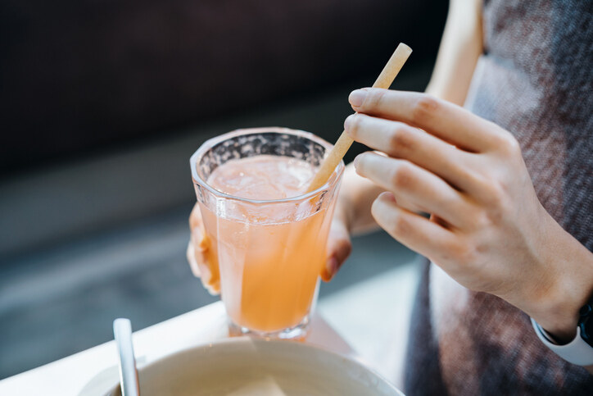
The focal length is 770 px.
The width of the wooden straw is 0.007 m.
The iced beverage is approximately 0.072 m in width.
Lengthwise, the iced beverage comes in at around 0.117 m.
